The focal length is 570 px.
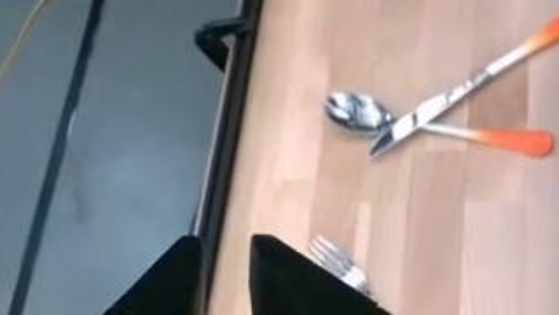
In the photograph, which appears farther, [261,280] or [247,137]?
[247,137]

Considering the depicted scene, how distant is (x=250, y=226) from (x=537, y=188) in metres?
0.269

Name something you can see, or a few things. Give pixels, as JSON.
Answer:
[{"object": "fork", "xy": [338, 263]}]

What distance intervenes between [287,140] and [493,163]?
20.7 cm

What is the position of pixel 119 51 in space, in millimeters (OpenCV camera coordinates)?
(-626, -416, 2154)

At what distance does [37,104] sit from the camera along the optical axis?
225.3 cm

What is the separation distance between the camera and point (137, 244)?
1769 millimetres

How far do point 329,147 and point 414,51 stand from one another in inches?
5.20

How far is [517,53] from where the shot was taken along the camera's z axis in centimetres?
57.3

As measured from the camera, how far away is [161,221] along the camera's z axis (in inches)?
69.58

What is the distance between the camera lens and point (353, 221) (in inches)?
22.67

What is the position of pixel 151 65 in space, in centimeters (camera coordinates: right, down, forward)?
(-47.5, -34.0, 205.2)

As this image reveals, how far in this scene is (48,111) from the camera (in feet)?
7.228

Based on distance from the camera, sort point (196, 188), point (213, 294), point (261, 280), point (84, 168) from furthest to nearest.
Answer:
point (84, 168)
point (196, 188)
point (261, 280)
point (213, 294)

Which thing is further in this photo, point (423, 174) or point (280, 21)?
point (280, 21)

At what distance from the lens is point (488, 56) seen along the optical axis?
1.929 ft

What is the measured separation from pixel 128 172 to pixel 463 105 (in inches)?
58.96

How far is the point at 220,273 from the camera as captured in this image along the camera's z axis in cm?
61.0
